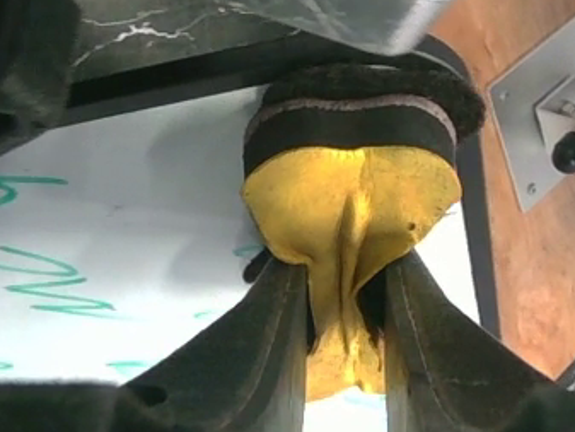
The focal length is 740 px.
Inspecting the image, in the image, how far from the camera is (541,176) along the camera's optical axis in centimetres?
46.9

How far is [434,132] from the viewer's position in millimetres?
119

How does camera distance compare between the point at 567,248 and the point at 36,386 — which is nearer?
the point at 36,386

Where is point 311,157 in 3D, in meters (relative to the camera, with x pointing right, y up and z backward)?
(0.004, 0.009, -0.116)

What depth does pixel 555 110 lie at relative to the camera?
44.2 cm

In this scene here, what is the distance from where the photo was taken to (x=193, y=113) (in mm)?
146

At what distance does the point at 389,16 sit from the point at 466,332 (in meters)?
0.041

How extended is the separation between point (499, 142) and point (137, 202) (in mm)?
318

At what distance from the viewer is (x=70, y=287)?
0.638 ft

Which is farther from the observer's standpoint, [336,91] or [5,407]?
[336,91]

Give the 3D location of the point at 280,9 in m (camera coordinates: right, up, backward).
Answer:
(-0.001, 0.022, -0.078)

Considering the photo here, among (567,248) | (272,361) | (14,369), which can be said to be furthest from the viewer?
(567,248)

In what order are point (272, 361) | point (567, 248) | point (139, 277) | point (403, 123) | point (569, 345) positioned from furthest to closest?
point (569, 345) > point (567, 248) > point (139, 277) > point (403, 123) > point (272, 361)

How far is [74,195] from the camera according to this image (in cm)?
16.7

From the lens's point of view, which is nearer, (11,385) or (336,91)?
(11,385)

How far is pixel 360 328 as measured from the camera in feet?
0.439

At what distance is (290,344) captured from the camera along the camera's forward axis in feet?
0.322

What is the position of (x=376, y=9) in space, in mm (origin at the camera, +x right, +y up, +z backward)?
(9, 22, -76)

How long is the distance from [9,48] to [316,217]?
0.056 metres

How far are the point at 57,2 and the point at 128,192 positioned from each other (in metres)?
0.074

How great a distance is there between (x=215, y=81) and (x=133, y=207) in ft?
0.152

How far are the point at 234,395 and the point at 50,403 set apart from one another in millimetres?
40

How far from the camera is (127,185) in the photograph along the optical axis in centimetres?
16.4
